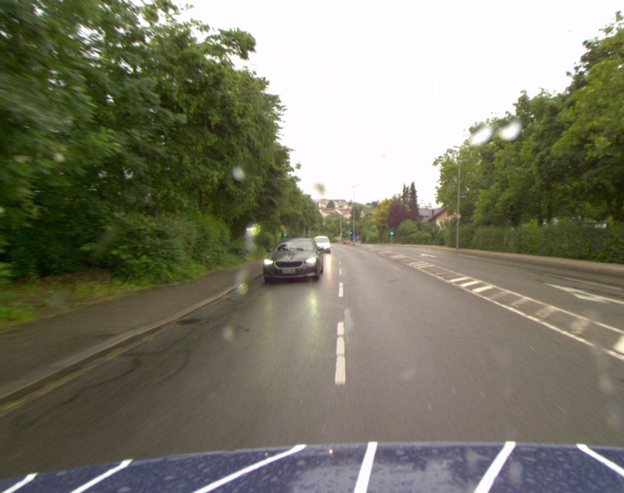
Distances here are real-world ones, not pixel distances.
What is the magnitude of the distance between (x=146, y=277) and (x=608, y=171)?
1807 cm

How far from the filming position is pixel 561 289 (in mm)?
10995

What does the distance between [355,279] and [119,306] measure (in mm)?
7450

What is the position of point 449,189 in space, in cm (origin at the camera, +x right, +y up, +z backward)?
(1574, 645, -4402)

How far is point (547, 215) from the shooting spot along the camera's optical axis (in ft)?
91.7

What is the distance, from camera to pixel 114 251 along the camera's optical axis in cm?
1257

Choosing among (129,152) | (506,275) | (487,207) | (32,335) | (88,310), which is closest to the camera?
(32,335)

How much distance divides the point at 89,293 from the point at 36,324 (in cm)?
351

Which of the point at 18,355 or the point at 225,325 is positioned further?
the point at 225,325

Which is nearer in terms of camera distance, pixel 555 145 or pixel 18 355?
pixel 18 355

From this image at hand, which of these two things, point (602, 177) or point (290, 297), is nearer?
point (290, 297)

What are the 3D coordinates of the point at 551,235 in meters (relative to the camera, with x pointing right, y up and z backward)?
(14.82, 0.65, -23.13)

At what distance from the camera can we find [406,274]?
16.0m

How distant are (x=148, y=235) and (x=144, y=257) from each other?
1.09 metres

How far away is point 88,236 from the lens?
1263 cm

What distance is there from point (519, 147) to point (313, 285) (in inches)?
804

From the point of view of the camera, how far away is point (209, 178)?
14213mm

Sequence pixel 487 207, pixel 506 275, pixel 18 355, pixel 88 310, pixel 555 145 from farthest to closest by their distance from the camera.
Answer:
pixel 487 207
pixel 555 145
pixel 506 275
pixel 88 310
pixel 18 355

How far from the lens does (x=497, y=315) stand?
24.8 ft

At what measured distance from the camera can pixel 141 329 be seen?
8125 millimetres

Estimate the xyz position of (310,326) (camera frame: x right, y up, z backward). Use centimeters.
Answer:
(4, -148, -775)

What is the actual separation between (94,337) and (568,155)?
1953 cm

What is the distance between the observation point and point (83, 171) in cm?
893
